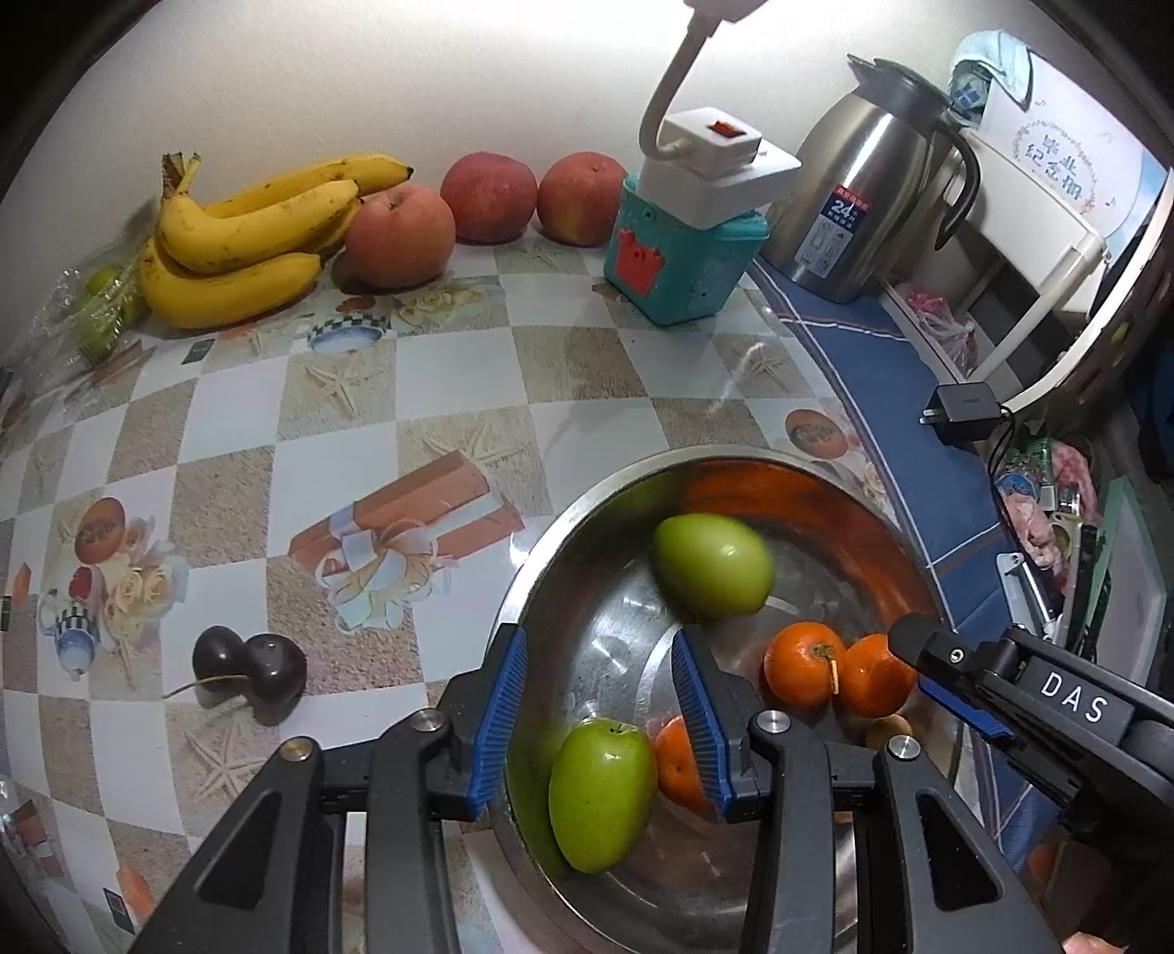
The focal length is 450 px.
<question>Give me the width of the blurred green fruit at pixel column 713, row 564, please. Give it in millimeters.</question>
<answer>51 mm.</answer>
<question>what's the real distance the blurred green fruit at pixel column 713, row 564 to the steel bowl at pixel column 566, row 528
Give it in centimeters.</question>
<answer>6.0 cm.</answer>
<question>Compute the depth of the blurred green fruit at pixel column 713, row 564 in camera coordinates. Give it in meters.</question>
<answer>0.173 m.</answer>
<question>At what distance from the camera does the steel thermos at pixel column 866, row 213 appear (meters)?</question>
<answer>0.280 m.</answer>
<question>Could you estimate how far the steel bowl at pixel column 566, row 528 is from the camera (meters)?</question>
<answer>0.160 m.</answer>
